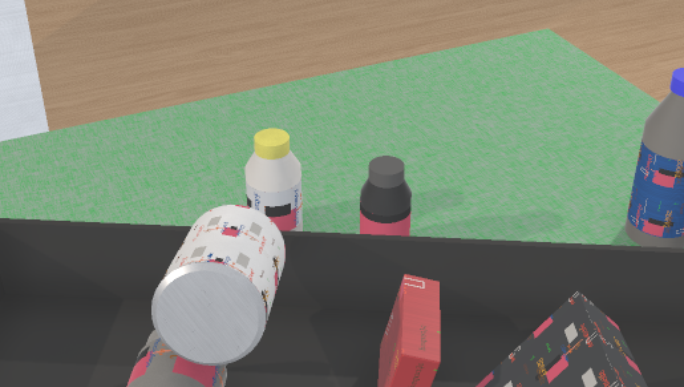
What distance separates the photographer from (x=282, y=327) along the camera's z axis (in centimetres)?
76.6

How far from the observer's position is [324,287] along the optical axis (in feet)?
2.54

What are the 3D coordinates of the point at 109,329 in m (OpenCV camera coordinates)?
(-0.182, 0.106, 0.766)

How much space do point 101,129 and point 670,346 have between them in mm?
612

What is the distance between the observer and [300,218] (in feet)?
2.83

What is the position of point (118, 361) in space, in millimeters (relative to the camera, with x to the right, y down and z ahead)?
(-168, 126, 737)

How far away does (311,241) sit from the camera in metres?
0.75

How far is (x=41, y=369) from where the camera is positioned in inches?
28.78

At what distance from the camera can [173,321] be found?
0.62 metres

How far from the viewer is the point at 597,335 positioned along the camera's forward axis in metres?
0.59

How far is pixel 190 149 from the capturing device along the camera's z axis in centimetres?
99.4
